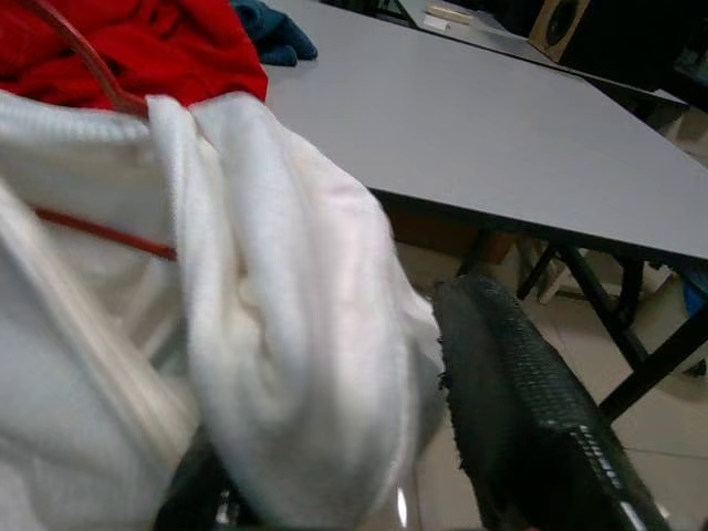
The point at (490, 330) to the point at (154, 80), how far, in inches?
About 14.1 inches, straight-line.
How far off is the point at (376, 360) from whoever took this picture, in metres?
Depth: 0.067 metres.
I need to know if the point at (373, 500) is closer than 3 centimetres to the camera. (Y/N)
N
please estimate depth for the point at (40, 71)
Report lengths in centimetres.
Roughly 30.9 centimetres.
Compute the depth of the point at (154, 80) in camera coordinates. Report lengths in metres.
The point at (154, 80) sits about 0.342 metres away.
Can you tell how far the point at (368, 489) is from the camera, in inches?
About 2.4 inches.
